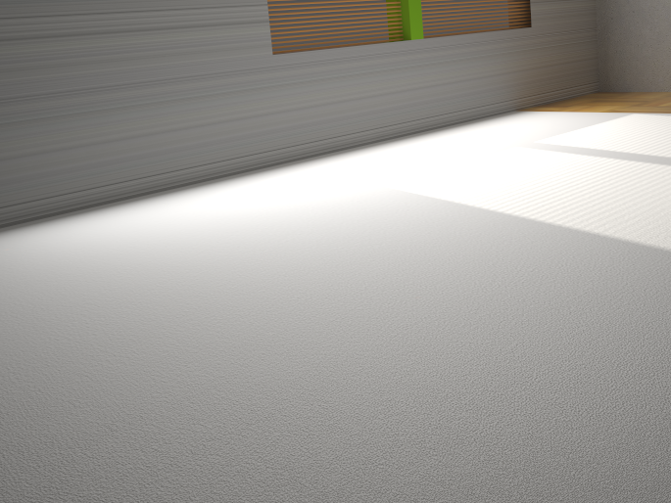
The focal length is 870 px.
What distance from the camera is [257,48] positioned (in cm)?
506

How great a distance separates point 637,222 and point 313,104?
2712 mm

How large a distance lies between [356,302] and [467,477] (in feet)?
3.47

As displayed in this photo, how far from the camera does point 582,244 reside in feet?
9.72

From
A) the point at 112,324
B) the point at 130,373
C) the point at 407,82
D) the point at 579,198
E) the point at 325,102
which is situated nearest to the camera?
the point at 130,373

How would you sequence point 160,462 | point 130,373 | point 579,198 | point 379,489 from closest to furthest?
1. point 379,489
2. point 160,462
3. point 130,373
4. point 579,198

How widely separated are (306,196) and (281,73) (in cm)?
126

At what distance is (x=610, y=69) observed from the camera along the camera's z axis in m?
7.71

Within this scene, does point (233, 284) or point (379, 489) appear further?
point (233, 284)

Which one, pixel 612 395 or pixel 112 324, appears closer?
pixel 612 395

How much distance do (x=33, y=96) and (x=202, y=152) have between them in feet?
3.28

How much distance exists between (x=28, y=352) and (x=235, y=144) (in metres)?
2.74

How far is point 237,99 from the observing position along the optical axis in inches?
197

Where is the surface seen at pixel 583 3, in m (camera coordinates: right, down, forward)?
(2.23, -2.23, 7.50)

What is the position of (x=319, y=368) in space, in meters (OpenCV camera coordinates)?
(-0.04, 0.28, 2.14)

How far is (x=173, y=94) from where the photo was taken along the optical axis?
4719 mm

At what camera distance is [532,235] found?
3.14 m

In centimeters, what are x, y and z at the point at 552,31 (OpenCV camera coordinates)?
(187, -189, 721)

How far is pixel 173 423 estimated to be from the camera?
1.94 m

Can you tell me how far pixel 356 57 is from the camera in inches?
221

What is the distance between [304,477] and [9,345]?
1242 mm

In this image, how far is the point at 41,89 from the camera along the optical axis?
13.8ft

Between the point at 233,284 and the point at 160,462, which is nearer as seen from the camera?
the point at 160,462
